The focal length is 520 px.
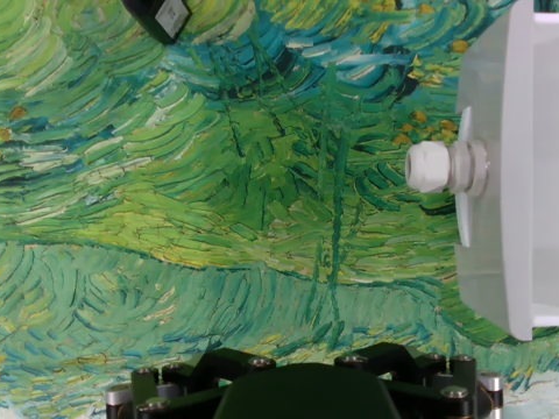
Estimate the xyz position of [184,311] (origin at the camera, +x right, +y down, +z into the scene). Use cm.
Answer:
(-7.8, 8.4, 43.9)

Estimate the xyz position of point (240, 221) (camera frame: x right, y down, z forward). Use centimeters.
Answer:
(-3.2, 1.0, 43.5)

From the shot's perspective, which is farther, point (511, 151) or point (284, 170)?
point (284, 170)

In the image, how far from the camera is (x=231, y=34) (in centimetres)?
43.3

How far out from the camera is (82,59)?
1.440 feet

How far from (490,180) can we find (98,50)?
32.9 centimetres

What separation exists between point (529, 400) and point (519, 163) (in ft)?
0.891

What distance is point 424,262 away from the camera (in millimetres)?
428

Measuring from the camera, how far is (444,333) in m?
0.429

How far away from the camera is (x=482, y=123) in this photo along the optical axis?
0.275 metres

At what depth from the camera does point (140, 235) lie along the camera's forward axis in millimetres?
439

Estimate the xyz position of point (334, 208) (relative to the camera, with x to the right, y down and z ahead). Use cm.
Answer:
(4.6, -0.1, 43.2)

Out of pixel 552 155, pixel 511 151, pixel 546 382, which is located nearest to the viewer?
pixel 511 151

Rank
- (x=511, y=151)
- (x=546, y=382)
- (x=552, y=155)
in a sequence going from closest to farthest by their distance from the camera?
(x=511, y=151)
(x=552, y=155)
(x=546, y=382)

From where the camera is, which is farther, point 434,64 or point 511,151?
point 434,64

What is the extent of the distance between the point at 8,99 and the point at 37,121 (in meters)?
0.030

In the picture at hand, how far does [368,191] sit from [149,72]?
20.3cm

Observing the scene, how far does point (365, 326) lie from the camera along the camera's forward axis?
43.2 cm

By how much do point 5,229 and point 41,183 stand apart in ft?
0.159

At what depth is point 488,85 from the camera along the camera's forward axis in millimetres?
270

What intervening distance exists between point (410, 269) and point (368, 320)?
0.180 feet

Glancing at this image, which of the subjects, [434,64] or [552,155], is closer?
[552,155]

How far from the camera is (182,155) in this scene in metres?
0.437
